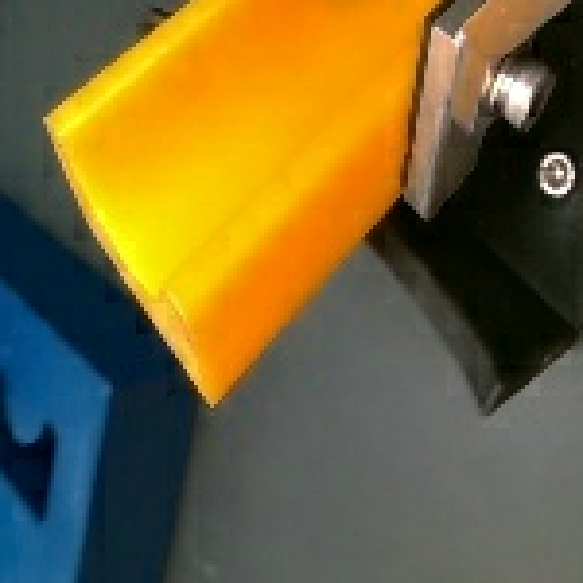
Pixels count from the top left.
- Am I right that pixel (340,507) is closer to the camera than pixel (413,126), or not?
- No.
- Determine whether pixel (437,13) is located at a distance greater than 8.6 cm from the camera.
- Yes.
- Checking: how far is pixel (413,126) from pixel (480,577)? Tell me briefly.
- I'd say 12.0 cm.
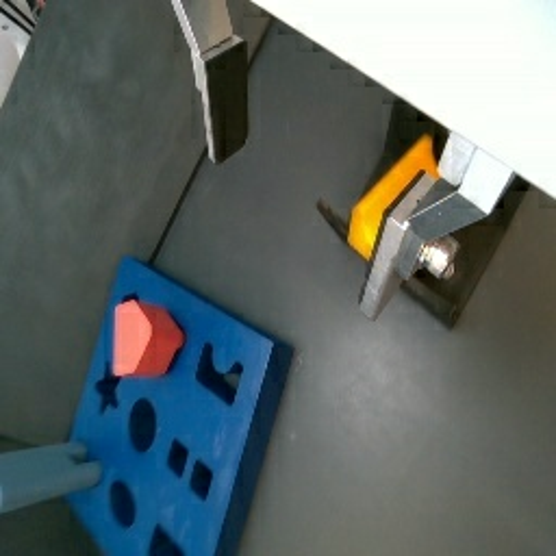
- Am I right that pixel (172,418) is closer to the camera than pixel (498,448), or not?
- No.
- Determine whether pixel (209,537) is located at a distance greater than 10 cm from the camera.
- Yes.
- Checking: how far is pixel (209,537) from pixel (498,448)? Tell me briefly.
- I'd say 25.1 cm.
